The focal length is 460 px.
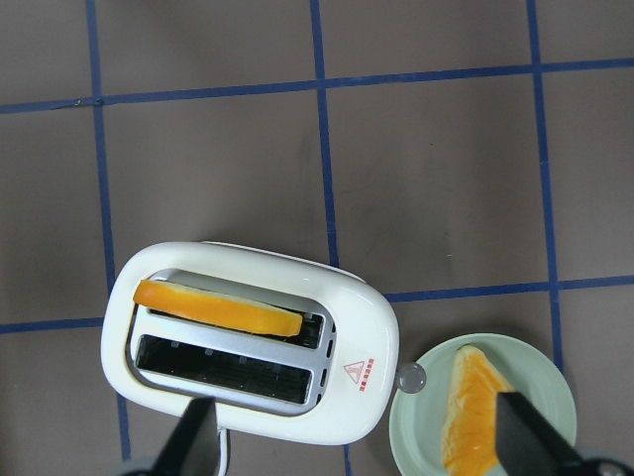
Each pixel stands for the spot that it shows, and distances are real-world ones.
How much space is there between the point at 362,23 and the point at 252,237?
26.2 centimetres

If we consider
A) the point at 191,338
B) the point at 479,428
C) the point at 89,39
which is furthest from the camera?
the point at 89,39

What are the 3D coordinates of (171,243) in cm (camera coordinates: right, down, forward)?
(-11.4, 0.4, 35.8)

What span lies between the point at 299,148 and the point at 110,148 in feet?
0.68

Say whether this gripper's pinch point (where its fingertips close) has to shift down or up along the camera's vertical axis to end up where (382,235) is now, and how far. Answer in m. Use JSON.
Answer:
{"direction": "up", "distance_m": 0.061}

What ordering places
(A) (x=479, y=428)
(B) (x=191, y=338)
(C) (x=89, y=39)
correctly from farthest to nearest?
1. (C) (x=89, y=39)
2. (A) (x=479, y=428)
3. (B) (x=191, y=338)

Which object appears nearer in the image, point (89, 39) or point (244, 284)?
point (244, 284)

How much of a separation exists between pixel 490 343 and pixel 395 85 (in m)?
0.30

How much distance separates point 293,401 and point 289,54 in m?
0.36

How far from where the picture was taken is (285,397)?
13.73 inches

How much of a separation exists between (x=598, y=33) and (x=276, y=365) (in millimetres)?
492

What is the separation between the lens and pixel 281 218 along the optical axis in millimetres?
505

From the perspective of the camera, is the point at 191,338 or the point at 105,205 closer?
the point at 191,338

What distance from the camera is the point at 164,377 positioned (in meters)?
0.34

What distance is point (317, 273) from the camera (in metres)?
0.35

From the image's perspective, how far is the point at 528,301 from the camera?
50.8 centimetres

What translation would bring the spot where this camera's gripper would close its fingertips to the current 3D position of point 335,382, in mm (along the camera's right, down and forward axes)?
(0, 49, 181)

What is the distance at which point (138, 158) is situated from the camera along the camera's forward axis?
50.3 cm

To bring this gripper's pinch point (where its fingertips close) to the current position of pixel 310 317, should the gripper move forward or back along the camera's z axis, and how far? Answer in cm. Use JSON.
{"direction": "forward", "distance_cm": 19.6}

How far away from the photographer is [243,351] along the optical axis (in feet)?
1.13

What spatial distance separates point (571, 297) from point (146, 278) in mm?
440

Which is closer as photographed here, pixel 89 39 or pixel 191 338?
pixel 191 338

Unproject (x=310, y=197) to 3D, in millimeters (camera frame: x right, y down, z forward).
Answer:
(-9, -44, 505)

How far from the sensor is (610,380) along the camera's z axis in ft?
1.67

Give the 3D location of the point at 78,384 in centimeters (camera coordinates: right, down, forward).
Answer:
(-26.6, 16.2, 50.9)

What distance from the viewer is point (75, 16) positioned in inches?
19.70

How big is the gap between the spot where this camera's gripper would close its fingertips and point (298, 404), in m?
0.20
